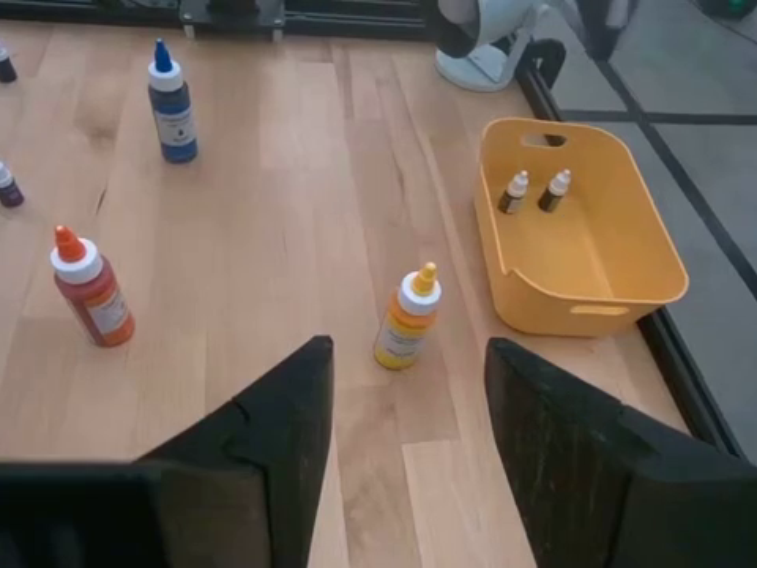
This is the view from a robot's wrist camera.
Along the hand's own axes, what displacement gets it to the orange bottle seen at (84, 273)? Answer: The fingertips will meet the orange bottle seen at (84, 273) after a gripper-frame move of 18.5cm left, 5.3cm down and 20.4cm forward.
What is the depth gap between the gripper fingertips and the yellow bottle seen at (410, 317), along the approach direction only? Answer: About 22.0cm, forward only.
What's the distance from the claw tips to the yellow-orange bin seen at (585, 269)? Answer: About 43.6cm straight-line.
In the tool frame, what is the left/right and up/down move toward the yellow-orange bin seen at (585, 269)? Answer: It's 20.5cm right and 10.7cm down.
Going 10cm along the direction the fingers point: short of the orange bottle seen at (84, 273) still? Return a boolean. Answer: true
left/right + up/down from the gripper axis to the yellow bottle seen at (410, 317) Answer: It's 2.2cm right and 9.0cm down in the gripper's frame.
